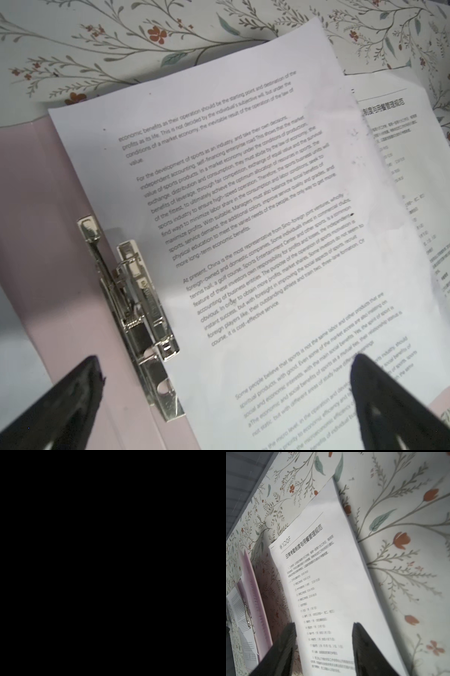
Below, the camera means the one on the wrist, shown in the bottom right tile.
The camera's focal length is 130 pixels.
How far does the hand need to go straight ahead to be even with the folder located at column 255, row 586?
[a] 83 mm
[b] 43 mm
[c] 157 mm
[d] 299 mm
[c] 157 mm
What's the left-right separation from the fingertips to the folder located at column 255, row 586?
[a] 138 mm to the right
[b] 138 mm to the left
[b] 138 mm to the left
